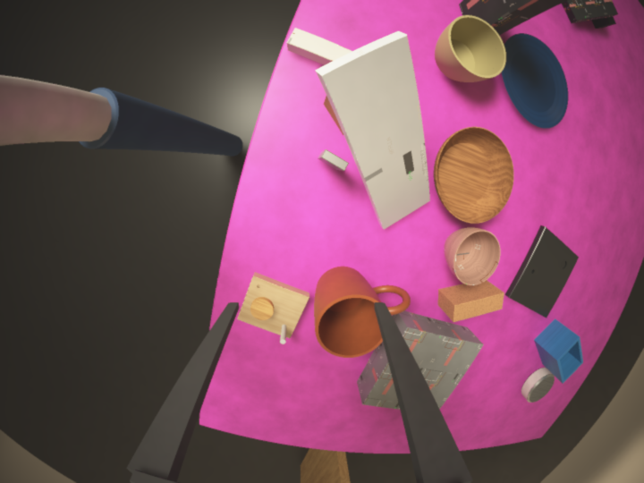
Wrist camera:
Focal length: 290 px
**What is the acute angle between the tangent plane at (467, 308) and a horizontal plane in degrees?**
1 deg

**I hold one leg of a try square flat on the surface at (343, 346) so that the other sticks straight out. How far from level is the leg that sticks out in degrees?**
0 deg

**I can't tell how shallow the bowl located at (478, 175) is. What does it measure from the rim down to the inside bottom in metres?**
0.033 metres

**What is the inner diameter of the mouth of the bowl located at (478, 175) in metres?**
0.125 metres

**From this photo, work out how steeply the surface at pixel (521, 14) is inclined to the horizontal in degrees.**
90 deg

